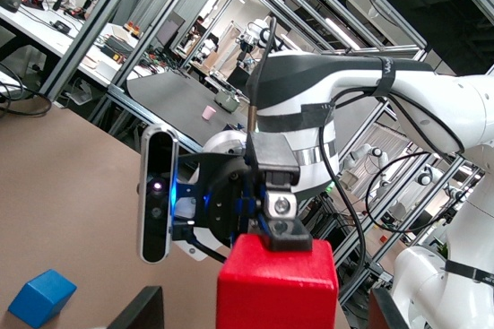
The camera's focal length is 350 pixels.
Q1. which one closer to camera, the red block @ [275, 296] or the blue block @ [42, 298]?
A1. red block

